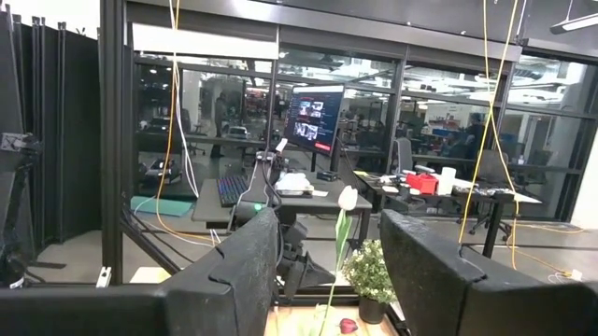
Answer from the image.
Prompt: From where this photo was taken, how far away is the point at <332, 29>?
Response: 331 centimeters.

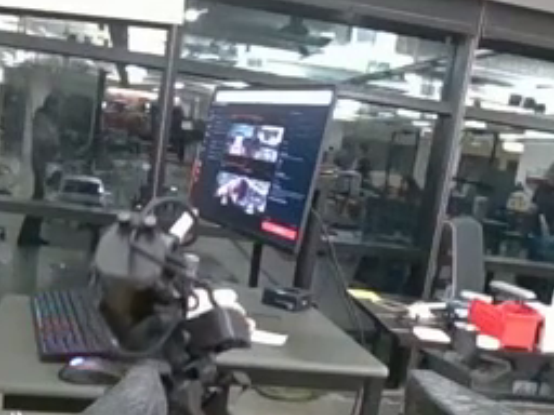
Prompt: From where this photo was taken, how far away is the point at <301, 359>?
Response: 134 centimeters.

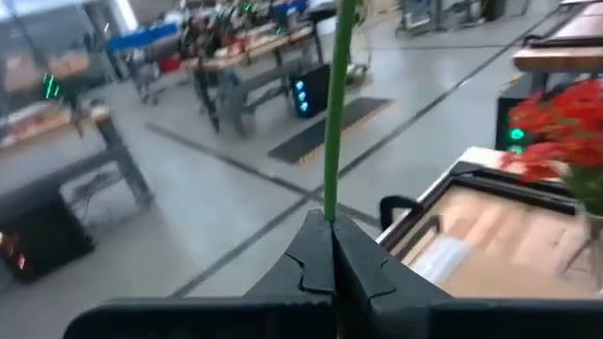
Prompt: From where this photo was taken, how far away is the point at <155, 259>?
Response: 219 centimeters.

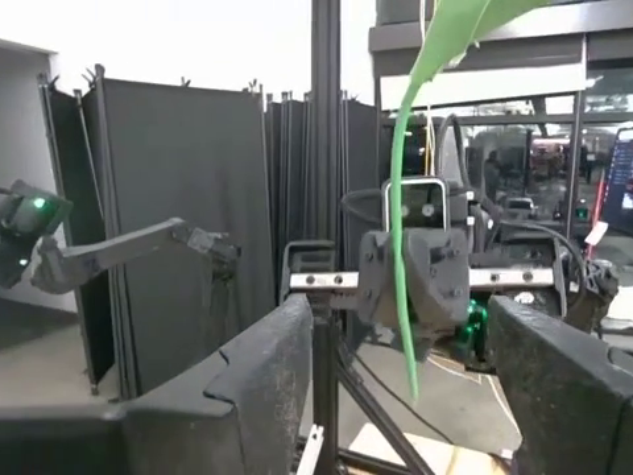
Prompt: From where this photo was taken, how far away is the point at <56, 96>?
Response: 240 centimeters.

